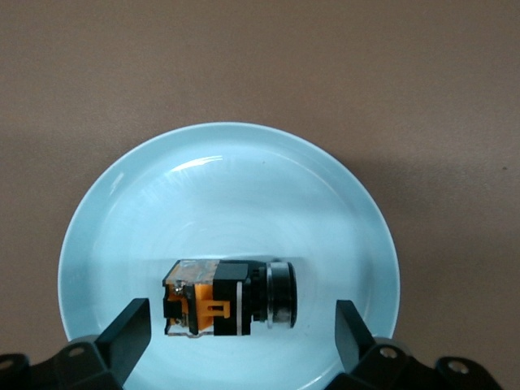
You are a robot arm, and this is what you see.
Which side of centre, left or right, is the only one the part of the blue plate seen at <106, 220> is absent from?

right

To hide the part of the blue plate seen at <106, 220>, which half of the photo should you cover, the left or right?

left

